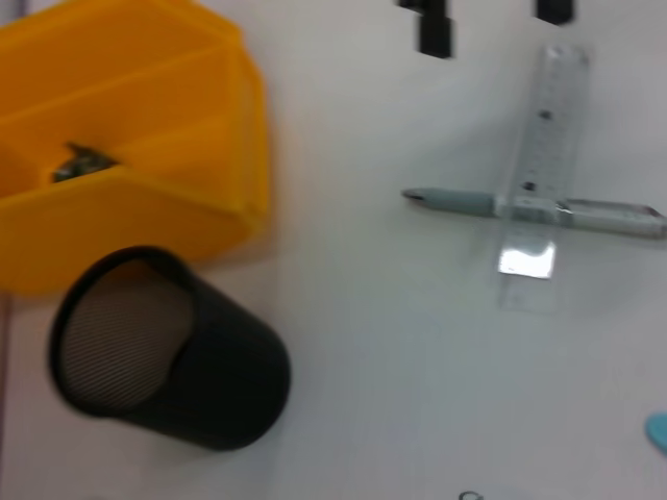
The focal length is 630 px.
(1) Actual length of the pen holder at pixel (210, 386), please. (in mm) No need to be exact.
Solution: 127 millimetres
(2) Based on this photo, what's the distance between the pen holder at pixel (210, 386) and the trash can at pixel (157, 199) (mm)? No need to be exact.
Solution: 105 millimetres
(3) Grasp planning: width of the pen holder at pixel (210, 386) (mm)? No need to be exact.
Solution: 74 millimetres
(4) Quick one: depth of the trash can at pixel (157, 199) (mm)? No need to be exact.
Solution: 335 millimetres
